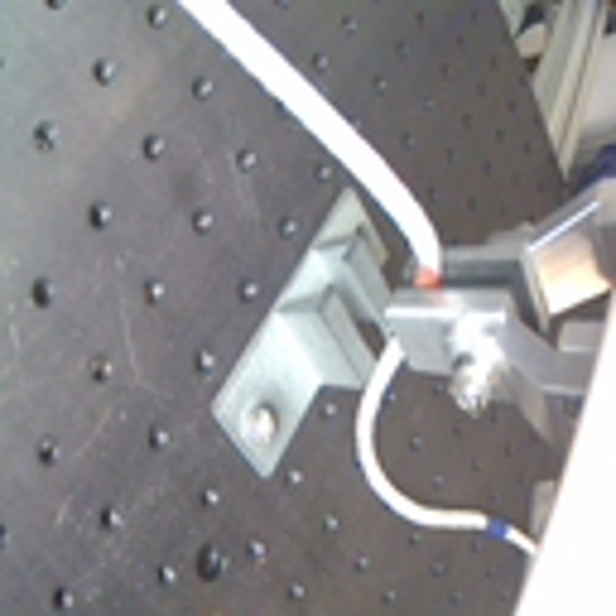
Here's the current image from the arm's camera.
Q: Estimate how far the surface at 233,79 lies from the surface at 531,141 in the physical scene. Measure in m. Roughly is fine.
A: Estimated: 0.23 meters.
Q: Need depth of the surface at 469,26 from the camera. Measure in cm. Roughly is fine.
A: It's roughly 27 centimeters from the lens.
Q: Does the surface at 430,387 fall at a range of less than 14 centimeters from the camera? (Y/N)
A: N
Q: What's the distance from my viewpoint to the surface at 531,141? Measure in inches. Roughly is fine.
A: It's 12 inches away.
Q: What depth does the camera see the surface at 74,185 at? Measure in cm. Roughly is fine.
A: Roughly 14 centimeters.
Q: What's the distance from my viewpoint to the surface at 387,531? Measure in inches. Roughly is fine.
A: Roughly 9 inches.
